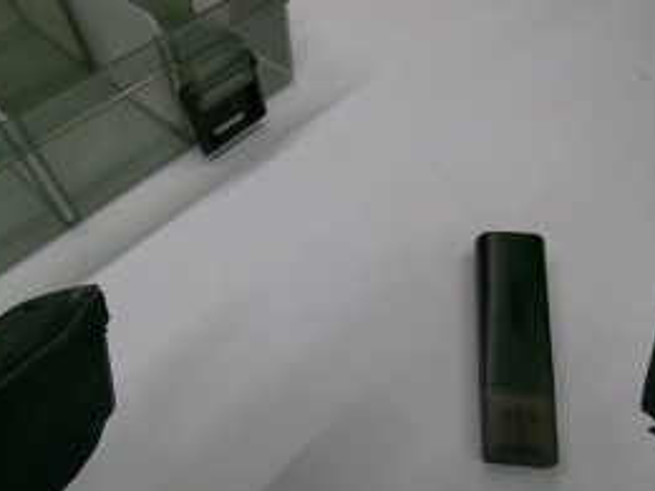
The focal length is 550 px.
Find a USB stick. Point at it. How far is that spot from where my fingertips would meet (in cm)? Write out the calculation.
Where the fingertips would meet: pixel (386, 338), depth ≈ 11.4 cm
USB stick: pixel (517, 348), depth ≈ 13.1 cm
Forward = object depth - fingertip depth = 13.1 - 11.4 = 1.7 cm
Right of the fingertips ≈ 3.3 cm
Down from the fingertips ≈ 0.4 cm
Straight-line distance = √(forward² + right² + down²) = √(1.7² + 3.3² + 0.4²) = 3.7 cm
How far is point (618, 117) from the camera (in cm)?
18.7
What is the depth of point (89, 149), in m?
0.157
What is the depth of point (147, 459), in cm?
12.9
